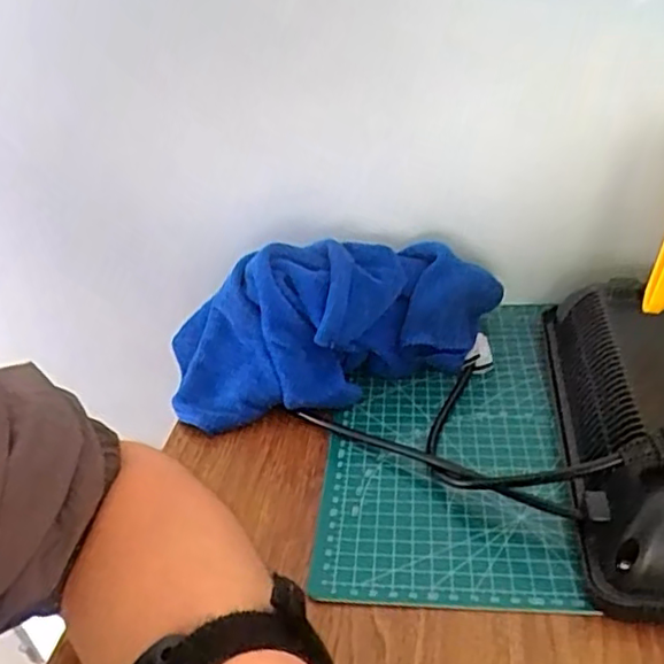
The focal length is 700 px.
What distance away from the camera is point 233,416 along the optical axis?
18.92 inches

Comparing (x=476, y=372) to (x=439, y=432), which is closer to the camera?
(x=439, y=432)

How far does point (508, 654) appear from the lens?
0.326 meters

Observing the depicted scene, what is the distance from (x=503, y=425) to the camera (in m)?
0.463

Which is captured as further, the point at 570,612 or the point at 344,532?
the point at 344,532

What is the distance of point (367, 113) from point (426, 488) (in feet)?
0.724

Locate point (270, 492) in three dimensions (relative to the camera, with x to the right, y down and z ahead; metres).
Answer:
(-0.038, 0.098, 0.431)

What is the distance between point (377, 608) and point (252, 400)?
17.5 cm

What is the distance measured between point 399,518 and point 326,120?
0.246 m

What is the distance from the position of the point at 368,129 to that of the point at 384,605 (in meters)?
0.270

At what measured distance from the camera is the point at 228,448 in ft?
1.540

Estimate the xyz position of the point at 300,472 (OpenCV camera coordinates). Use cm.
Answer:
(-2.0, 8.8, 43.8)

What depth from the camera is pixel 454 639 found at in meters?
0.333

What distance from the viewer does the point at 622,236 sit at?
74.9cm

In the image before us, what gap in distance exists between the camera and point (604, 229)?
0.749 meters

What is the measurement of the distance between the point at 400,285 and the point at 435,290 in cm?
2.5

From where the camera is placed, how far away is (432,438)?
45.2 centimetres

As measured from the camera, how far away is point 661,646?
32.4cm

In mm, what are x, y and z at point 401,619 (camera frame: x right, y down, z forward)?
(34, 142, 345)

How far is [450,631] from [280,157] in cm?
34.6

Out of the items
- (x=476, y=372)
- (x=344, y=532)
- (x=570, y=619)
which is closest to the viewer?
(x=570, y=619)

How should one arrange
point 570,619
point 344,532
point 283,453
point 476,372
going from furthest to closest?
point 476,372, point 283,453, point 344,532, point 570,619

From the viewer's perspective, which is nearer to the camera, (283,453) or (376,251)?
(283,453)
